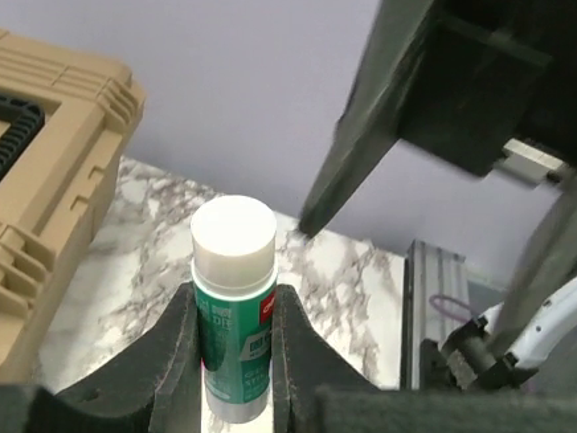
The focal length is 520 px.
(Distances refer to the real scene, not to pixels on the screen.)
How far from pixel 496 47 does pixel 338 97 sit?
58.8 cm

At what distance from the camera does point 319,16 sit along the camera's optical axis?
0.686 m

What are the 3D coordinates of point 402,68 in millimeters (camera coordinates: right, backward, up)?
(34, -157, 44)

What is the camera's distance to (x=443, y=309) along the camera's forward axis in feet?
2.549

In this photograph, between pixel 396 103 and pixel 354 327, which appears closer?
pixel 396 103

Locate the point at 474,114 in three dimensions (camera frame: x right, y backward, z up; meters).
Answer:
(0.066, -0.189, 0.036)

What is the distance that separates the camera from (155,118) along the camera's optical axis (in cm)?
83.0

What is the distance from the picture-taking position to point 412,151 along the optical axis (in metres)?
0.788

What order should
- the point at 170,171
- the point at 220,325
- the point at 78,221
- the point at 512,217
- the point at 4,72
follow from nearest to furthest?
the point at 220,325, the point at 78,221, the point at 4,72, the point at 512,217, the point at 170,171

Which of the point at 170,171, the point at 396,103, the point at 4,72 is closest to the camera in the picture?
the point at 396,103

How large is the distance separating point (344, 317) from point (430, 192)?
25.1cm

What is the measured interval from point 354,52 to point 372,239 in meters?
0.325

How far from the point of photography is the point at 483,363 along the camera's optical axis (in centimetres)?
54.2

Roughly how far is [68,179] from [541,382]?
659mm

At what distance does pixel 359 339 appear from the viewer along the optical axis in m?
0.694

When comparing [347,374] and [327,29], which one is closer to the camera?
[347,374]

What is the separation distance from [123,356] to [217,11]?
69.5 centimetres

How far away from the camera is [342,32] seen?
69.3 cm

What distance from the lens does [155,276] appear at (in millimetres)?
673

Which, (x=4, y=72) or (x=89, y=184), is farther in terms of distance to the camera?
(x=4, y=72)

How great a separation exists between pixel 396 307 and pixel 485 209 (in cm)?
21.6

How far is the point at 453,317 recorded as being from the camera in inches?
30.36

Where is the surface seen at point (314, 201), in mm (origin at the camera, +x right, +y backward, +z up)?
(7, -153, 4)
